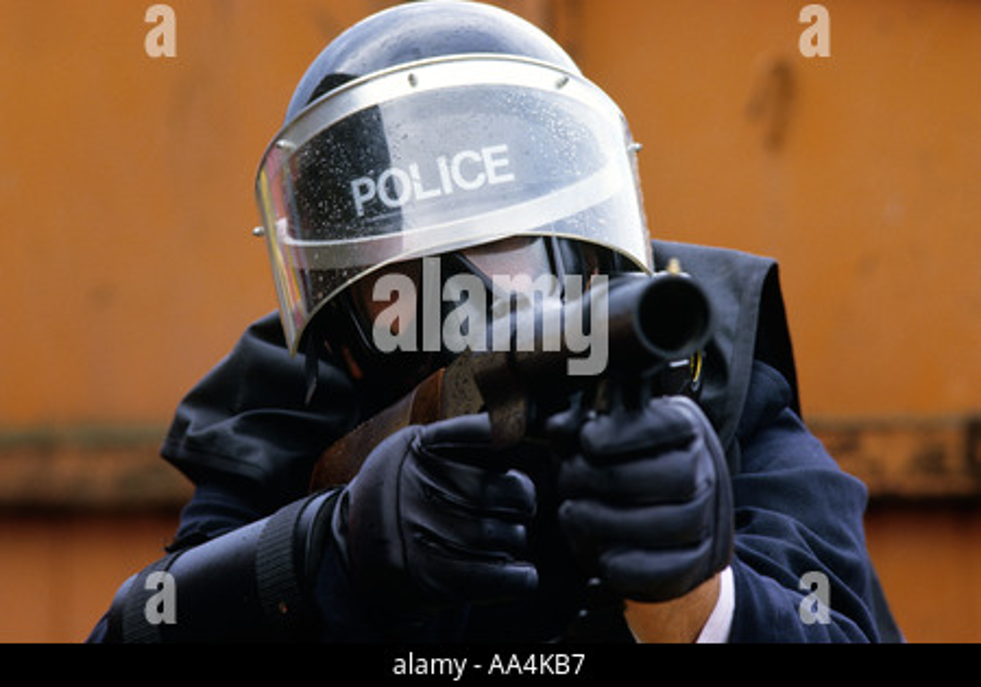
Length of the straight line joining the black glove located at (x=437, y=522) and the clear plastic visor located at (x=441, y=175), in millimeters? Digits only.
309

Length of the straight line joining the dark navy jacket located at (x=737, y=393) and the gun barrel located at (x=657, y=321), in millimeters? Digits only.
412

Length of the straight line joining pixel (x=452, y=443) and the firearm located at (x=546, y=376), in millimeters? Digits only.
103

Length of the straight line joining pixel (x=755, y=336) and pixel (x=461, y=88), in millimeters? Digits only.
307

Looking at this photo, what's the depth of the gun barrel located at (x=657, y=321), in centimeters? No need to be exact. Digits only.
131

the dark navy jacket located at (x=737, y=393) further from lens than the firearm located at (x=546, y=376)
Yes

